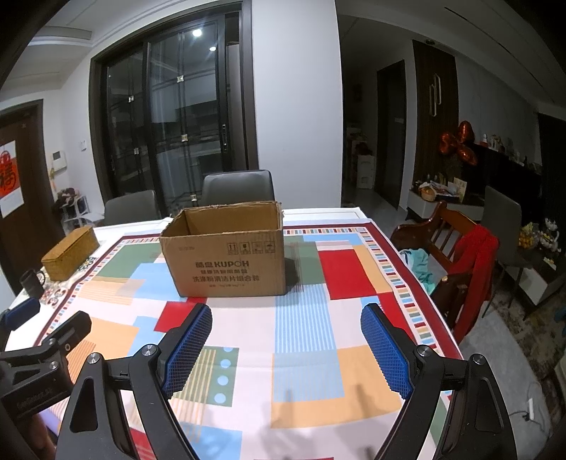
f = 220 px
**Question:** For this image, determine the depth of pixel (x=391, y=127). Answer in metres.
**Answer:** 2.577

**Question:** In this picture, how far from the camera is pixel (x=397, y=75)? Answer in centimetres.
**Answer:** 197.1

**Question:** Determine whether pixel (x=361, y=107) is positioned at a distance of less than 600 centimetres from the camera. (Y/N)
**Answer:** Y

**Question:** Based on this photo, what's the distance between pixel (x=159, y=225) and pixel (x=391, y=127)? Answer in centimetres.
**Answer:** 315.9

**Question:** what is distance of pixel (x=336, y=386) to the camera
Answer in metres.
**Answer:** 0.259

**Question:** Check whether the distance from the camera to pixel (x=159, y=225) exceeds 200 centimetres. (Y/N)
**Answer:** N

